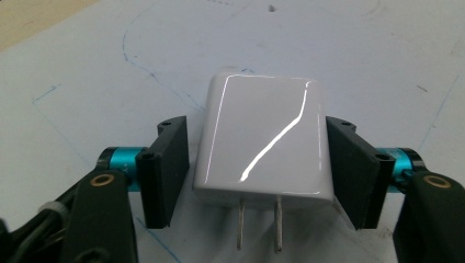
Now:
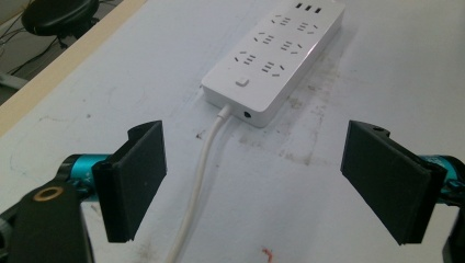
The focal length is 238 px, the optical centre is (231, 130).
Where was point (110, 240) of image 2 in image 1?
on the gripper
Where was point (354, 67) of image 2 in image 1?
out of view
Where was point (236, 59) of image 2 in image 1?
out of view
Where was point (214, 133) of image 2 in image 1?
out of view
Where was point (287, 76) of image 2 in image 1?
out of view
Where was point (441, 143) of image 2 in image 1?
out of view
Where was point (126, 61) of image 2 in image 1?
out of view
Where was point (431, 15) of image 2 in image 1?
out of view
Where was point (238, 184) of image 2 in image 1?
out of view
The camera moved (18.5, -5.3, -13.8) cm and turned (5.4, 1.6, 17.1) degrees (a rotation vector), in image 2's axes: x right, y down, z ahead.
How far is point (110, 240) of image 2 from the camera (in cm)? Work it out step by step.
Same point in image 1: it moves with the camera, so can't triangulate
Depth ≈ 7.5 cm
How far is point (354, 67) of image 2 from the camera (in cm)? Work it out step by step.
Same point in image 1: out of view, so can't triangulate
Depth ≈ 29.5 cm
